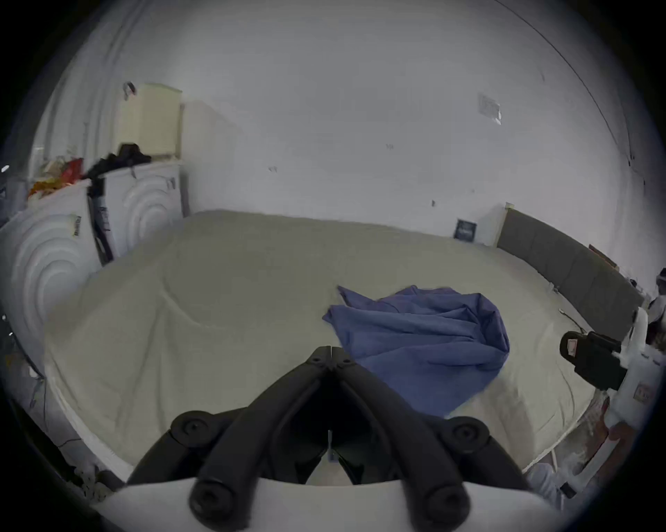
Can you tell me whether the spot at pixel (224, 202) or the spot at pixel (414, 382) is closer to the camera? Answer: spot at pixel (414, 382)
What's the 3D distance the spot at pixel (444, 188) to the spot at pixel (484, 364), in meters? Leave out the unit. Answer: 1.085
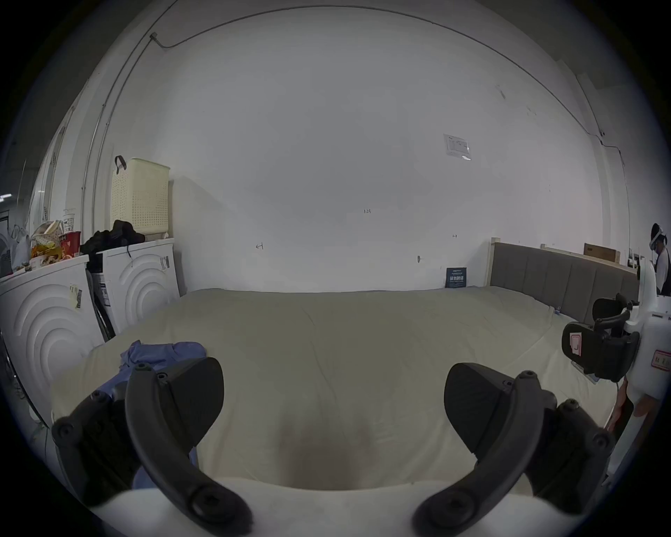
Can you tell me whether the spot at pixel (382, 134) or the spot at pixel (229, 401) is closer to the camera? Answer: spot at pixel (229, 401)
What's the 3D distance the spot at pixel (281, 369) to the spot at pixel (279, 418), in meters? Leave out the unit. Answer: 0.155
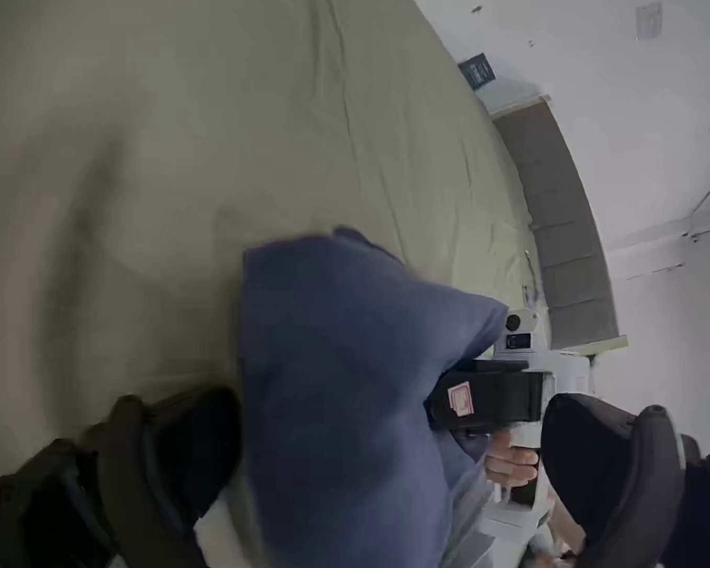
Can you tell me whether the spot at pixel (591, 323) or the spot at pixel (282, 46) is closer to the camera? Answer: spot at pixel (282, 46)
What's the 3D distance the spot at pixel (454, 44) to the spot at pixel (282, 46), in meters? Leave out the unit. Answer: 1.145
